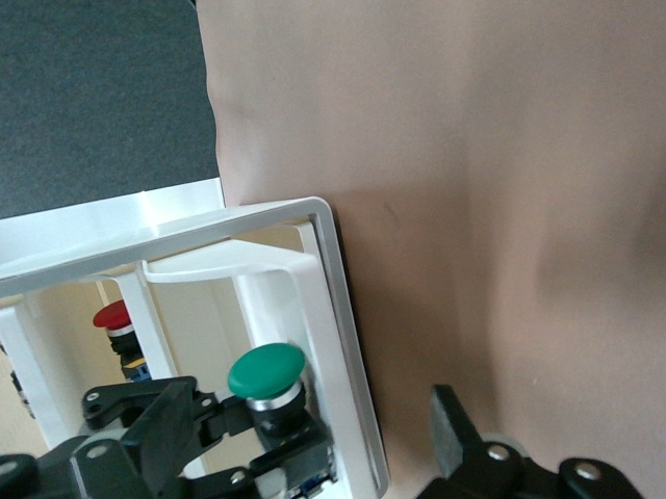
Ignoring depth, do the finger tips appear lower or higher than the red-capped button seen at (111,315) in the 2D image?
The finger tips are lower in the 2D image.
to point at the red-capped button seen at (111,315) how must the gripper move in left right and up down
Move 15.7 cm left and 0.4 cm up to align with the red-capped button seen at (111,315).
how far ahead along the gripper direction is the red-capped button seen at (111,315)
13.5 cm forward.
